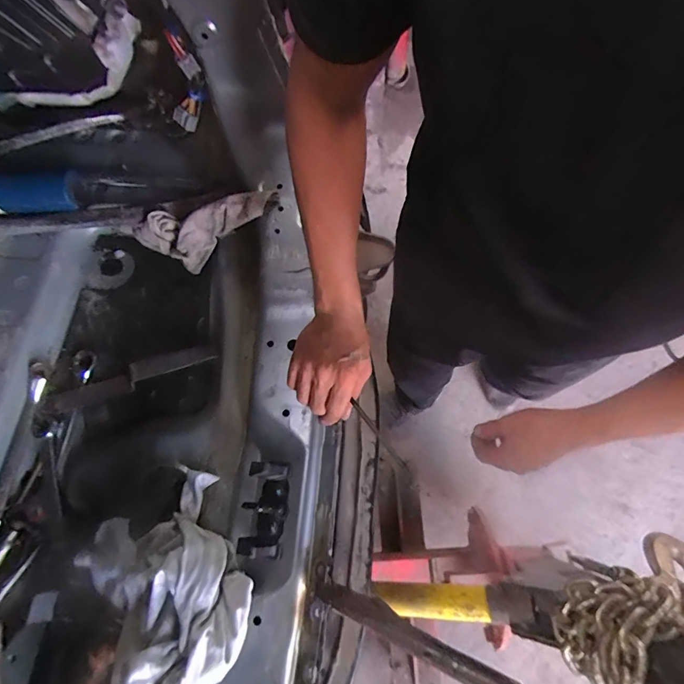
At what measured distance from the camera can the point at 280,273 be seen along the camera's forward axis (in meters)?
0.542

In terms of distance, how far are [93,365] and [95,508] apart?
0.211m

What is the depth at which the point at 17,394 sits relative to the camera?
59.2cm

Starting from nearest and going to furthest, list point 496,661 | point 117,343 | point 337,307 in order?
point 337,307 < point 117,343 < point 496,661

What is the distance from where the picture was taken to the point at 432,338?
60.4 cm

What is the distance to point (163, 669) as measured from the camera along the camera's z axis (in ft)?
1.243

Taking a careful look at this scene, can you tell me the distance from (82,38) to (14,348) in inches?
19.41

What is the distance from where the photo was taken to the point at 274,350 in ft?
1.727

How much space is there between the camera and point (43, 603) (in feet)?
1.568

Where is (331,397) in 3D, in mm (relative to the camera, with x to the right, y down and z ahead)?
(-12, 60, 442)

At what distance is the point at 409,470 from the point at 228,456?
2.676 ft

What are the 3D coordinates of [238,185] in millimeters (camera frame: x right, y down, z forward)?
(-155, -234, 607)

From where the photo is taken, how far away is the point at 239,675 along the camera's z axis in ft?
1.334

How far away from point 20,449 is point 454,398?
1082mm

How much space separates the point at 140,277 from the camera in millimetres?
673

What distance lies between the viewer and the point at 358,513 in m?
0.547

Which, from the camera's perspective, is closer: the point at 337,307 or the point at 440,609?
the point at 337,307

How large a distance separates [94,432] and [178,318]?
20.1cm

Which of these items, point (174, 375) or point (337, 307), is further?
point (174, 375)

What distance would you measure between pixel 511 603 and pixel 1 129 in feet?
3.635

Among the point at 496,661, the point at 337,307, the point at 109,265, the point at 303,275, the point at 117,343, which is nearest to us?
the point at 337,307

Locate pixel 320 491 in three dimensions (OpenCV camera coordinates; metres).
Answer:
(-0.025, 0.169, 0.461)

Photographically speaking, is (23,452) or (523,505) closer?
(23,452)
